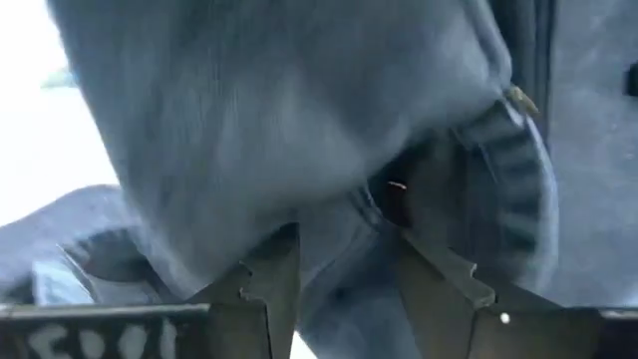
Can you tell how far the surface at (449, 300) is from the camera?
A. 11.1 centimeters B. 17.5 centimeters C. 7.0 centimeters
C.
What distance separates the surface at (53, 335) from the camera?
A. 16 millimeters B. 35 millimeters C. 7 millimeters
B.
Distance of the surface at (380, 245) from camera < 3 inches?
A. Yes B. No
B.
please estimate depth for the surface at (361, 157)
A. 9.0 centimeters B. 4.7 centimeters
A.
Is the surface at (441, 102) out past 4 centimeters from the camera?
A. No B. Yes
B.
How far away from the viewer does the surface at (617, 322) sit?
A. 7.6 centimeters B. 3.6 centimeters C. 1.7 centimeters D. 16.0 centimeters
B.
